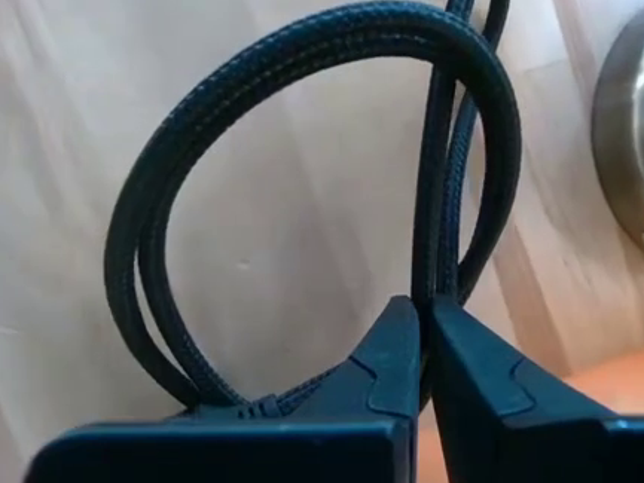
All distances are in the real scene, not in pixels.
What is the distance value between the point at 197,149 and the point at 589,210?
121mm

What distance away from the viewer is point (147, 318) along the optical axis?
129mm

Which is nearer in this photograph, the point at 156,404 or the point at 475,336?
the point at 475,336

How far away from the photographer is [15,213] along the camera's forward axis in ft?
0.415

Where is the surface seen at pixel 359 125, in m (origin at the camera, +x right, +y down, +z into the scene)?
(0.011, -0.032, 0.134)

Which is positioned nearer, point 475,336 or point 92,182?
point 475,336

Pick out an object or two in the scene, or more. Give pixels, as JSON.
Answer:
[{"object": "black braided cable", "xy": [281, 141]}]

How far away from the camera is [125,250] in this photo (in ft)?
0.325

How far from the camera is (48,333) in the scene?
129 mm

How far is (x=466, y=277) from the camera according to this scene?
4.39 inches

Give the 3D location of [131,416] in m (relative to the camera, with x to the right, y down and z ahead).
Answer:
(-0.049, 0.046, 0.133)

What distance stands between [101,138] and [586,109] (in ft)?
0.457

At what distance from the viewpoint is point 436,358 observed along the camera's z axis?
84mm

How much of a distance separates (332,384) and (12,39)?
11.7cm

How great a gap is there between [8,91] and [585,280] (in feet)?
0.550

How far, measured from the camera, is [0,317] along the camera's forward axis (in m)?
0.128

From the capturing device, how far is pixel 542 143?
140mm
